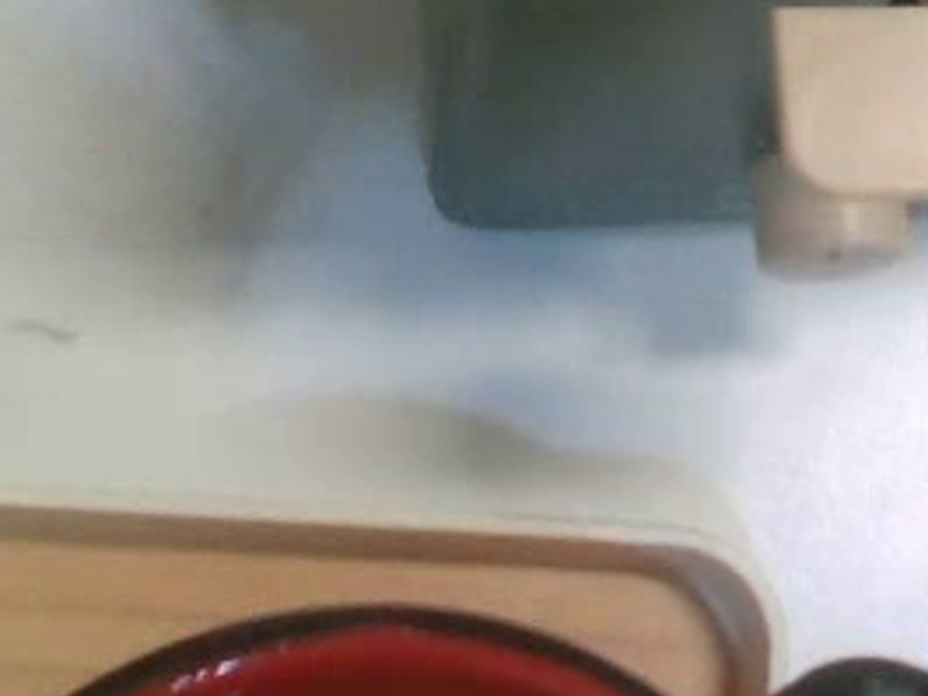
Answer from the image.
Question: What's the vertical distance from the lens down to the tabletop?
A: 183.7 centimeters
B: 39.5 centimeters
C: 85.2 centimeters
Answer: B

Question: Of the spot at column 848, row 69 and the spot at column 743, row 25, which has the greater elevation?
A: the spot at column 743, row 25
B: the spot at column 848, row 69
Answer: B

